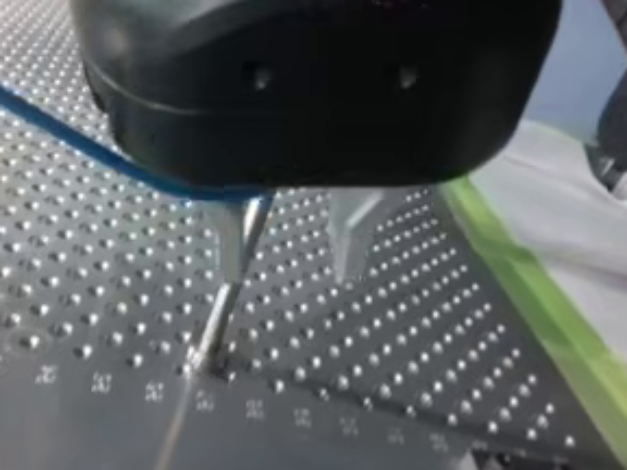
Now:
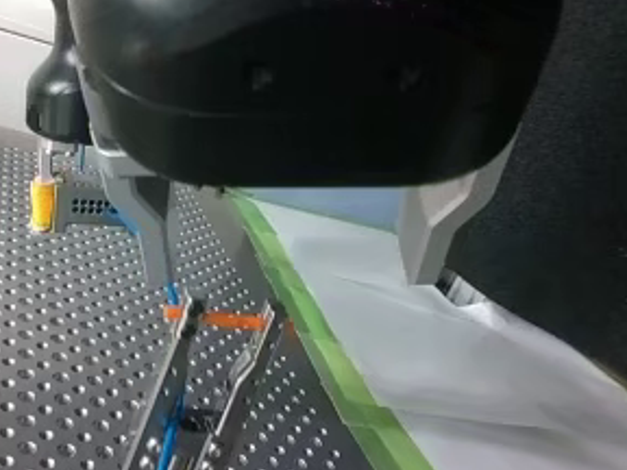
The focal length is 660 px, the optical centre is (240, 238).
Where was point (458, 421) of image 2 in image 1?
[605, 274]
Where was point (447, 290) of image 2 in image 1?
[611, 188]
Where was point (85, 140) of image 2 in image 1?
out of view
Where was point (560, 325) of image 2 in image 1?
out of view
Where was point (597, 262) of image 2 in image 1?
out of view
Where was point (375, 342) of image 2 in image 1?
[520, 204]
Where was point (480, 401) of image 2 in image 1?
out of view
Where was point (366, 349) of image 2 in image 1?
[510, 207]
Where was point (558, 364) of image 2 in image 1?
out of view
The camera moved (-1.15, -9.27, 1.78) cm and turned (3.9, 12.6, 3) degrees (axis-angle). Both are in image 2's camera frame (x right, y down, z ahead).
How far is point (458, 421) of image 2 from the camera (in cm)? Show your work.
Match in image 1: (605, 274)
Lens distortion: small
Without the rotation = (605, 274) rotated by (-3.9, -12.6, -3) degrees = (437, 300)
Shift in y = 300 − 421 = -121 px
Pixels from centre = 300 − 238 = 62 px
Depth = (focal length × move down − pixels from centre × move ahead) ÷ shift = (660 × (-9.27) − 62 × 1.78) ÷ (-121) = (-6118.2 − 110.36) ÷ (-121) = -6228.56 ÷ (-121) = 51.5 cm
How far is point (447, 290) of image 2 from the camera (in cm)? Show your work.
Match in image 1: (611, 188)
Lens distortion: small
Without the rotation = (611, 188) rotated by (-3.9, -12.6, -3) degrees = (436, 222)
Shift in y = 222 − 290 = -68 px
Pixels from centre = 222 − 238 = -16 px
Depth = (focal length × move down − pixels from centre × move ahead) ÷ shift = (660 × (-9.27) − (-16) × 1.78) ÷ (-68) = (-6118.2 − (-28.48)) ÷ (-68) = -6089.72 ÷ (-68) = 89.6 cm
